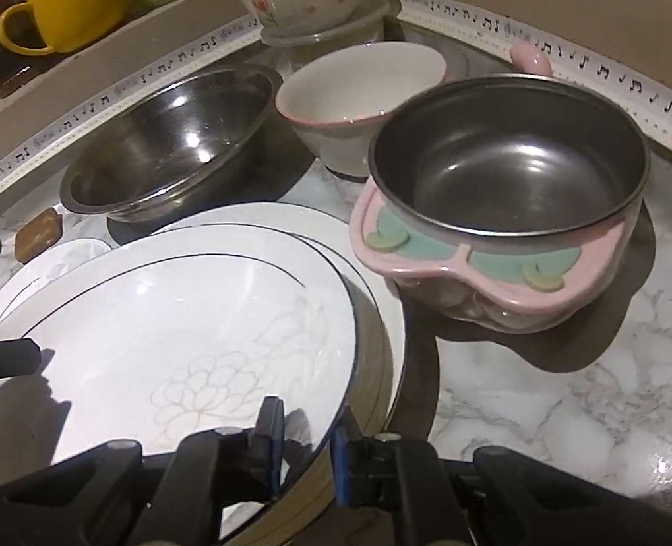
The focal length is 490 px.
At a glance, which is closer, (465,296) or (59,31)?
(465,296)

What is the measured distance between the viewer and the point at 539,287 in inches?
5.89

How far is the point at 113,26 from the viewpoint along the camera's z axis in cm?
38.3

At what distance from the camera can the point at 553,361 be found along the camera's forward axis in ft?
0.658

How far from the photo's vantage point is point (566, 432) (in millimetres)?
177

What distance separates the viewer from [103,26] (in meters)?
0.374

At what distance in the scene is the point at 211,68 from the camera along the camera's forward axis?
423 mm

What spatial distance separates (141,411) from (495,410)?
0.491ft

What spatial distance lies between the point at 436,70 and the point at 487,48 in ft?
0.152

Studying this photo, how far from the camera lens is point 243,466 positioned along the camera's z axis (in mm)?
95

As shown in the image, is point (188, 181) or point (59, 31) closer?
point (188, 181)

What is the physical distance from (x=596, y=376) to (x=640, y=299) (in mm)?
51

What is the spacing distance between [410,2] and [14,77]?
37.2 cm

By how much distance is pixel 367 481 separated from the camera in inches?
3.72

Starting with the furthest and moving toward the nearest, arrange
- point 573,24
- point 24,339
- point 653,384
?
point 573,24, point 24,339, point 653,384

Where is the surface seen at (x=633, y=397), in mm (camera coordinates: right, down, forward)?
(127, 51, 177)

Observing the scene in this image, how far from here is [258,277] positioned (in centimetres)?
21.0

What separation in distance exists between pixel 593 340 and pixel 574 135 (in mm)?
102

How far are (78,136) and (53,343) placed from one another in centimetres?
26.8

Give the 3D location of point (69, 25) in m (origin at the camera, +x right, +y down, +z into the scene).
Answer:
(-0.234, -0.227, 0.355)

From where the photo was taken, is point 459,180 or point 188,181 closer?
point 459,180

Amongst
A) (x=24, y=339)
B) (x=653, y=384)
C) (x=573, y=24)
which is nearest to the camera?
(x=653, y=384)

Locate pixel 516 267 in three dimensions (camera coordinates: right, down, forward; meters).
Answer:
(0.061, -0.002, 0.159)
